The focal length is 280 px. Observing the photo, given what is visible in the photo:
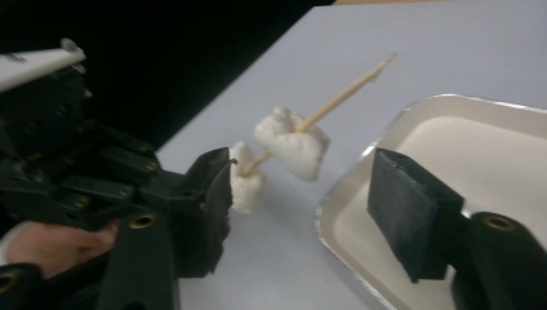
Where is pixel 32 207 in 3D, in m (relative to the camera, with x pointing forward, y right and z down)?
(0.154, -0.132, 0.028)

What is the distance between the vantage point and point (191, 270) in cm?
7.4

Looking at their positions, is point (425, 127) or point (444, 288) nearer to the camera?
point (444, 288)

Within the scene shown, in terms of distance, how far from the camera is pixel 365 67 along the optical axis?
31.6 centimetres

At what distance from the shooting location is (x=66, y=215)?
150 millimetres

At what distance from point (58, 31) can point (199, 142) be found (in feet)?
1.903

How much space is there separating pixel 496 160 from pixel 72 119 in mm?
273

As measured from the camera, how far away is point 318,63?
376 millimetres

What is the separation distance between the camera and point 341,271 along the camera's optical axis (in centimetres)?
19.3

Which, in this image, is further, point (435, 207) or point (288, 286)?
point (288, 286)

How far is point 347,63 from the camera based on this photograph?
0.340 metres

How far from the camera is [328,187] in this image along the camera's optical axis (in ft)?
0.796

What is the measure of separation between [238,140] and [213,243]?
0.291 meters

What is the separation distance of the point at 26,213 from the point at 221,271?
148 mm

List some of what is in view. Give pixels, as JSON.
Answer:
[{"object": "skewer", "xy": [342, 93]}]

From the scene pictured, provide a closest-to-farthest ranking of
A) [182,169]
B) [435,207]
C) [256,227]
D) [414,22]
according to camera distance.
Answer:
[435,207]
[256,227]
[414,22]
[182,169]

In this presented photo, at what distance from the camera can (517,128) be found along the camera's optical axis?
183 mm

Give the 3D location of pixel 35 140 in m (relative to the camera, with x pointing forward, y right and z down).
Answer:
(0.158, -0.135, -0.009)
